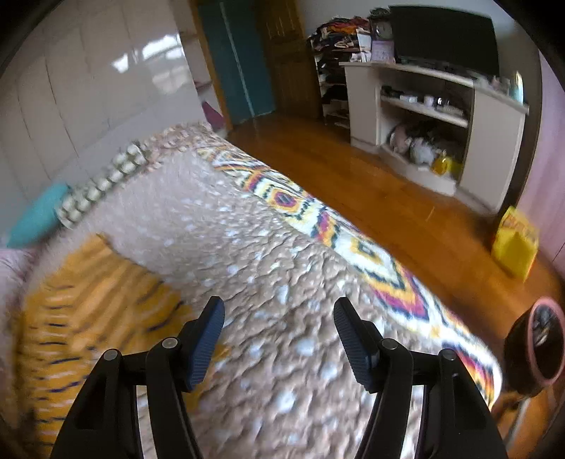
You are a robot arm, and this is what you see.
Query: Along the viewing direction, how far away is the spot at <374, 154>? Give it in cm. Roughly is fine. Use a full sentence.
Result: In camera coordinates, the spot at <374, 154> has a depth of 140 centimetres.
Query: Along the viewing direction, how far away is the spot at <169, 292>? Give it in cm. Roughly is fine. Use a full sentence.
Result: The spot at <169, 292> appears at a camera distance of 23 centimetres.
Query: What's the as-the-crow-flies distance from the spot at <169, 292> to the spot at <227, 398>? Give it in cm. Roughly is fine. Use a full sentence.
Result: The spot at <169, 292> and the spot at <227, 398> sit about 14 centimetres from each other.
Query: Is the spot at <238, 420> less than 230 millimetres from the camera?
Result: Yes.
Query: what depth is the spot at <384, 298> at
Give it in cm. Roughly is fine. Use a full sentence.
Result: The range from the camera to the spot at <384, 298> is 18 centimetres.
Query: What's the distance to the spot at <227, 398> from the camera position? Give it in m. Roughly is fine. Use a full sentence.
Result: The spot at <227, 398> lies at roughly 0.14 metres from the camera.
